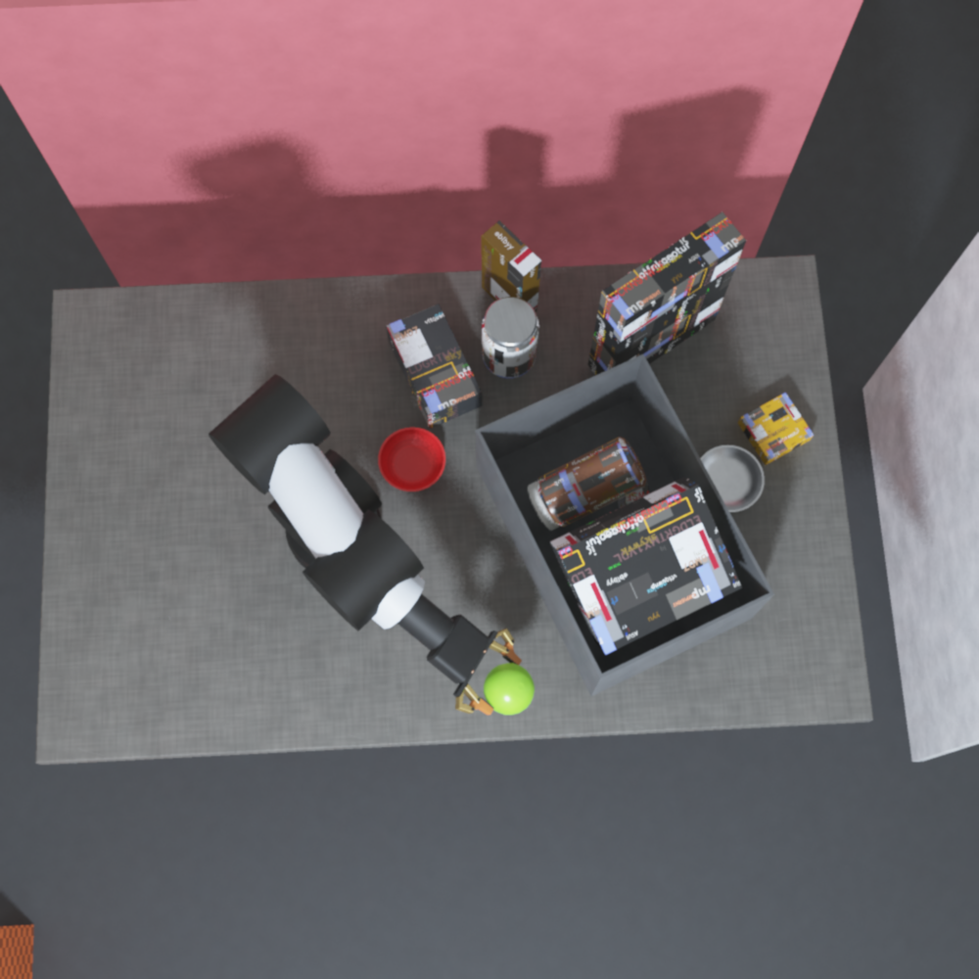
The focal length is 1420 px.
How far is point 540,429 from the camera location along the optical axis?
207.2cm

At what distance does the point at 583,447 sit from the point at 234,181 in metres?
0.74

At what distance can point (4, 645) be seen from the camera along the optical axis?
2708 millimetres

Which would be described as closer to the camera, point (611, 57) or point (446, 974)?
point (611, 57)

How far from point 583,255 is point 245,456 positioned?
1077 millimetres

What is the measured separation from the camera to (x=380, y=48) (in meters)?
1.98

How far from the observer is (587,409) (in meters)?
2.09

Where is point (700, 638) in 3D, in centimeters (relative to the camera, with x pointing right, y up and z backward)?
(29.4, -20.8, -197.7)

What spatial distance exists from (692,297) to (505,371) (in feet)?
1.00

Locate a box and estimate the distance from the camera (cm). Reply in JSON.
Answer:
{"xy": [509, 266], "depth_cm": 202.1}

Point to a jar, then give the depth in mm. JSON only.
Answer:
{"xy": [586, 484], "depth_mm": 1952}

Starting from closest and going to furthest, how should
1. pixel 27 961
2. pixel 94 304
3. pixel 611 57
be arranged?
pixel 611 57 < pixel 94 304 < pixel 27 961

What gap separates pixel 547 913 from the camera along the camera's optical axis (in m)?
2.57

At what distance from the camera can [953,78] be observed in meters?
3.06

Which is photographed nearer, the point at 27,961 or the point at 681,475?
the point at 681,475

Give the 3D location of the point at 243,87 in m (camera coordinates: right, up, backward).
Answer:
(-0.357, 0.583, -2.055)

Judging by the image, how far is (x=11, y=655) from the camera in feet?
8.87

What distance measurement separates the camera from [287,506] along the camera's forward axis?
1805mm

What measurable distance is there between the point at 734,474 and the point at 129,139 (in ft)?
3.46
